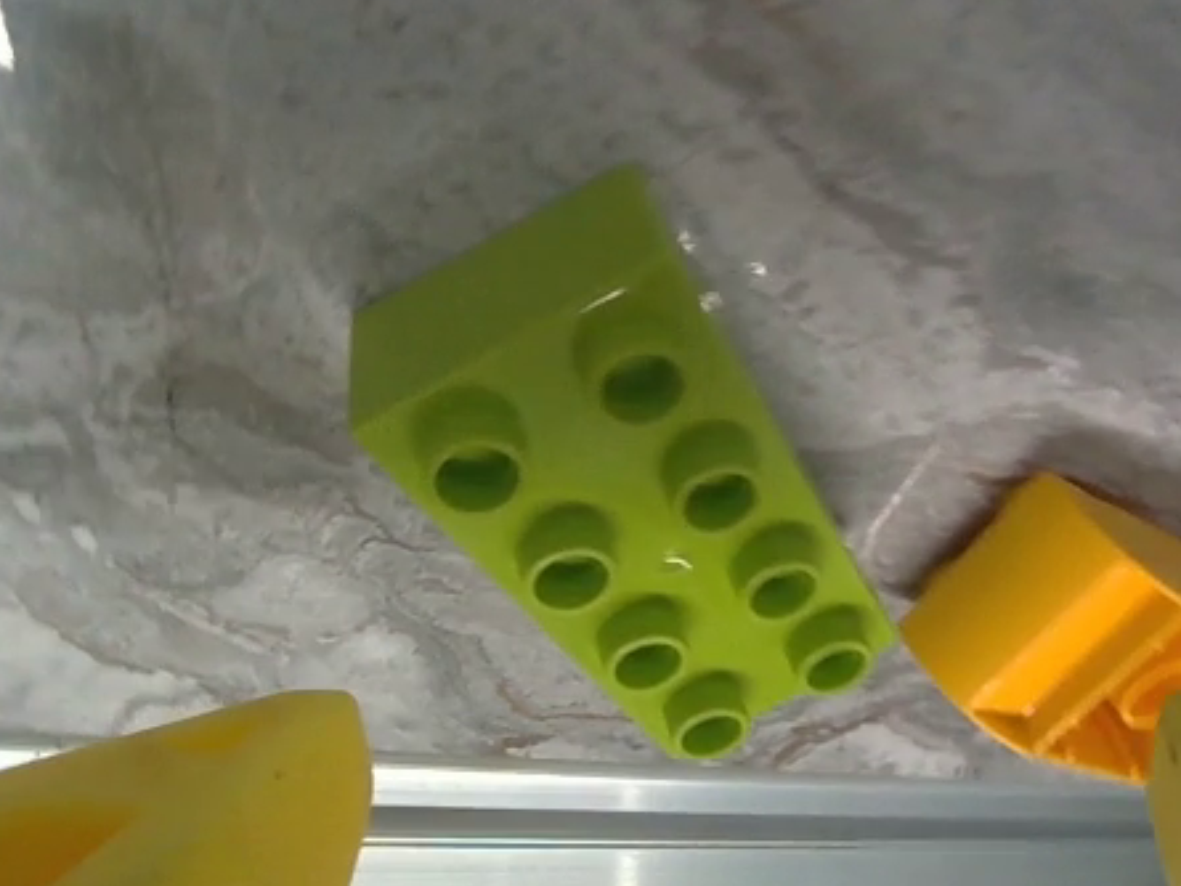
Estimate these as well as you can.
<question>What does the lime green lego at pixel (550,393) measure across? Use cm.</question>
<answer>3.0 centimeters</answer>
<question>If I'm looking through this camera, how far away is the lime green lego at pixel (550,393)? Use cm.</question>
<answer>9.1 centimeters</answer>
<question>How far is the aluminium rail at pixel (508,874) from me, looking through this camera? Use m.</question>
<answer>0.167 meters</answer>
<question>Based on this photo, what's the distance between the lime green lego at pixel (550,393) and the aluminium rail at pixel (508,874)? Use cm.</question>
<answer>11.2 centimeters</answer>
